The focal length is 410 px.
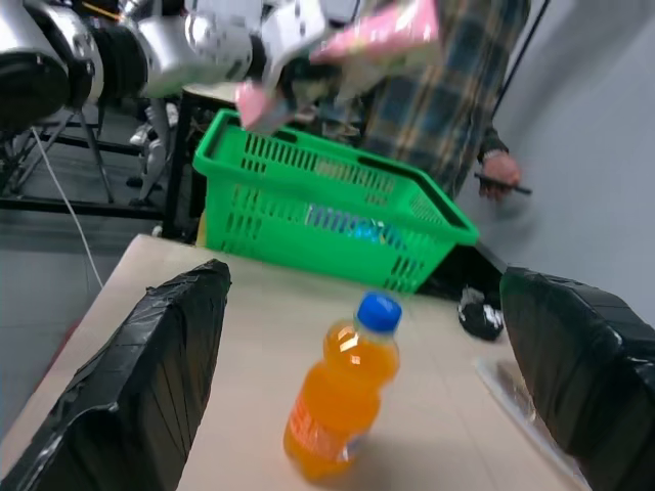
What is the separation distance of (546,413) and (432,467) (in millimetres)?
316

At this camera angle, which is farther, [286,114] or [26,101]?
[286,114]

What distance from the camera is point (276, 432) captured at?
1.088 ft

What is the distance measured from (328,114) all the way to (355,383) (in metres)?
0.735

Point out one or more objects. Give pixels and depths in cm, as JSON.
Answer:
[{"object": "bottle", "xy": [343, 404], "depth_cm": 28.2}]

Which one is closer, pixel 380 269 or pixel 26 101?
pixel 26 101

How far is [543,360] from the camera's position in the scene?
0.268 feet

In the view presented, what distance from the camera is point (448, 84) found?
2.954ft

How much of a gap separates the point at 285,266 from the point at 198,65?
30.7 cm

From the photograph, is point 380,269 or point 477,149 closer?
point 380,269

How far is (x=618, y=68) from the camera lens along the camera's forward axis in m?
0.865

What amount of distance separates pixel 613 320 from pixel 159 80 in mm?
361

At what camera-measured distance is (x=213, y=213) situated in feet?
1.800

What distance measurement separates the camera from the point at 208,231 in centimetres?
56.3

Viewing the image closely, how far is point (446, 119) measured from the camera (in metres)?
0.923

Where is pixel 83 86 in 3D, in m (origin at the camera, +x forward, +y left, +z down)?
(0.289, 0.173, -0.116)

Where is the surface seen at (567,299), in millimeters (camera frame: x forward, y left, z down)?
(76, -47, 10)

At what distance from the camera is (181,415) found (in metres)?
0.070
